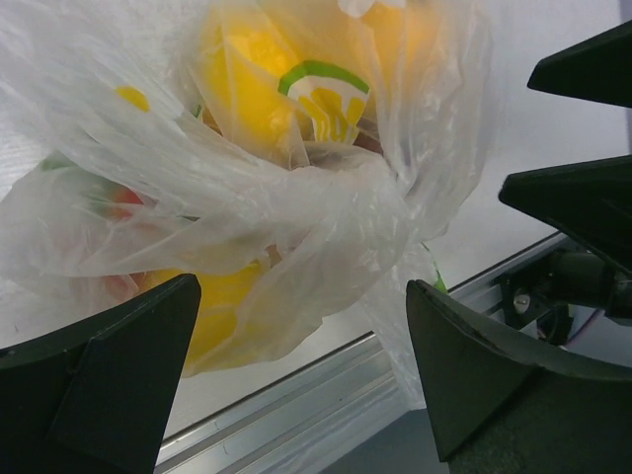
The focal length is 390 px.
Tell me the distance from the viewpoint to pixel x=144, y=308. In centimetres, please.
10.7
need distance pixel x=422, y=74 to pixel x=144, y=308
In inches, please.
6.0
